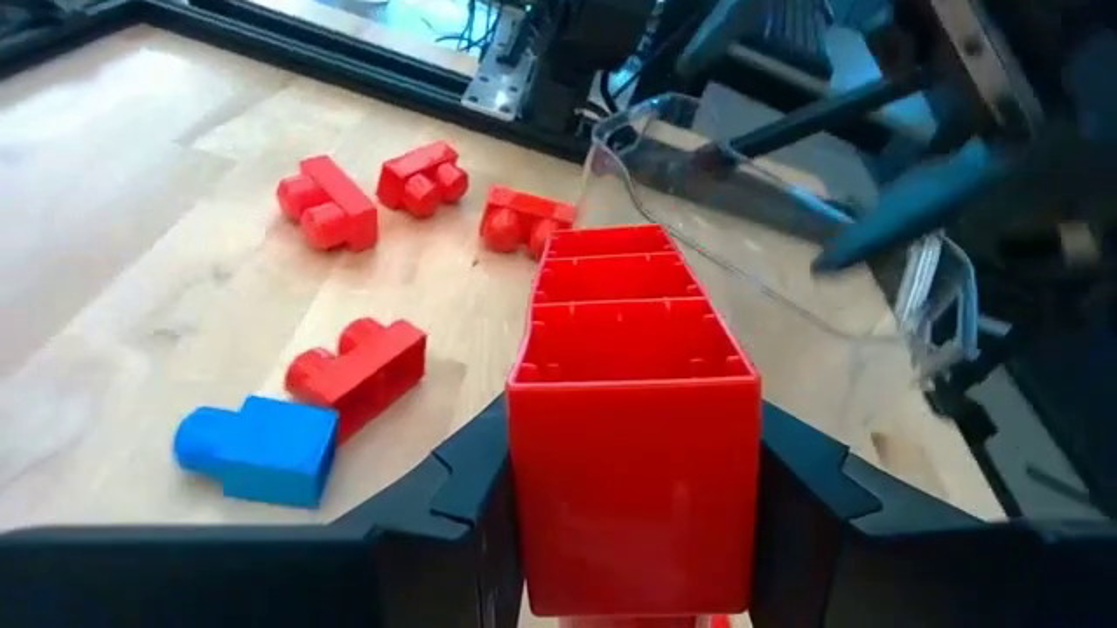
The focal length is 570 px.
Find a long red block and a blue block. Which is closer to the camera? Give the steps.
Long red block: pixel (323, 201), depth ≈ 36.2 cm
Blue block: pixel (262, 447), depth ≈ 22.4 cm
Comparison: 22.4 < 36.2
Closer: blue block
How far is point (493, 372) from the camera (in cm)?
33.2
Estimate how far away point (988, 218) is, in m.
0.155
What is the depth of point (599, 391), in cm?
7.3
